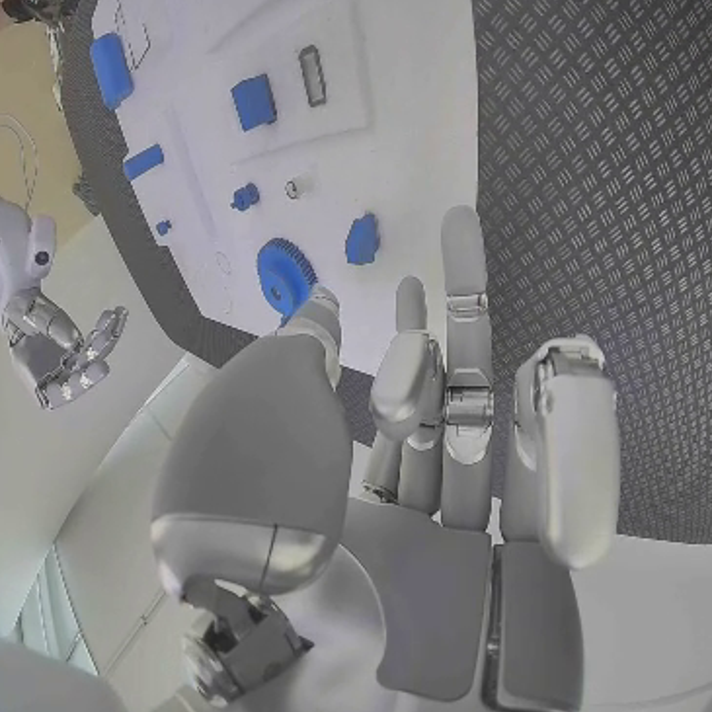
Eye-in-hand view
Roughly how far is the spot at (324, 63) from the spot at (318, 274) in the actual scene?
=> 11.9 cm.
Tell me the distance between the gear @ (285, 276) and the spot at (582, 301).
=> 19.8 cm.
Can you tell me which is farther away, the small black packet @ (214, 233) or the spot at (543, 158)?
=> The camera can't see the small black packet from here.
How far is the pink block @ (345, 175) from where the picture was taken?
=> This image doesn't seem to have a pink block in it.
